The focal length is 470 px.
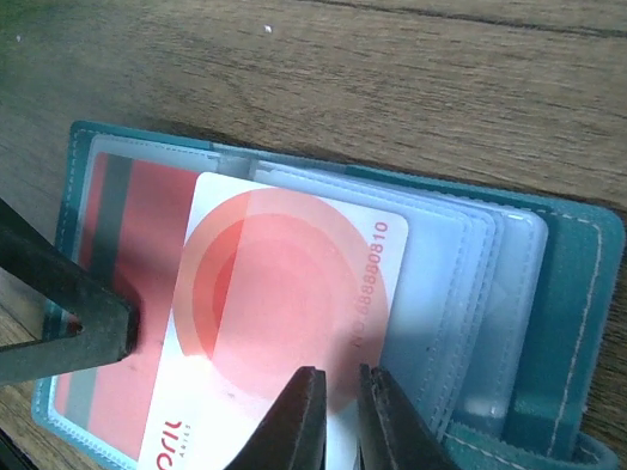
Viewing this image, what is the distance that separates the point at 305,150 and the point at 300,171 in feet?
0.061

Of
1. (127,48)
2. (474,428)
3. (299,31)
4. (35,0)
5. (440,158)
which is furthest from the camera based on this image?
(35,0)

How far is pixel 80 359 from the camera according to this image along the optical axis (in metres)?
0.135

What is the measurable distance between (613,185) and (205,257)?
0.089 m

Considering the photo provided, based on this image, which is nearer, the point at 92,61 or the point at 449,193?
the point at 449,193

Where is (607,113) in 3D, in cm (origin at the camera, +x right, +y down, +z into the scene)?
(5.6, -2.3, 8.5)

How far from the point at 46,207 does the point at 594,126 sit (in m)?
0.185

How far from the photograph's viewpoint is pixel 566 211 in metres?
0.083

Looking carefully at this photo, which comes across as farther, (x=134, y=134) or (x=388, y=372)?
(x=134, y=134)

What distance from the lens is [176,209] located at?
0.130 meters

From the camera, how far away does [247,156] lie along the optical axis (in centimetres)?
12.3

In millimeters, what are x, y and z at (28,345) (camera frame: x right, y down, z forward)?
(-82, 32, 137)

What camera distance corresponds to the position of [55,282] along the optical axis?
0.444ft

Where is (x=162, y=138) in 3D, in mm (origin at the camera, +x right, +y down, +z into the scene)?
(-43, -28, 136)

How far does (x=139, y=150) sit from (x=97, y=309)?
0.047m

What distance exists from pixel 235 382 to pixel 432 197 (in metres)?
0.062

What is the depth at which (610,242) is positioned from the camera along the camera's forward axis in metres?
0.080

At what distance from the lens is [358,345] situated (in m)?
0.095

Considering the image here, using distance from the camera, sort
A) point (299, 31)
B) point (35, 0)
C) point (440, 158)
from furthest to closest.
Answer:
point (35, 0) → point (299, 31) → point (440, 158)

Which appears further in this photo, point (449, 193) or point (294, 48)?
point (294, 48)

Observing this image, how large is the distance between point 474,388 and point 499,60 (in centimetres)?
6.7

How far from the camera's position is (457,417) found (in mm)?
86

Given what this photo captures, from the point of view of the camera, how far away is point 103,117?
0.167 metres
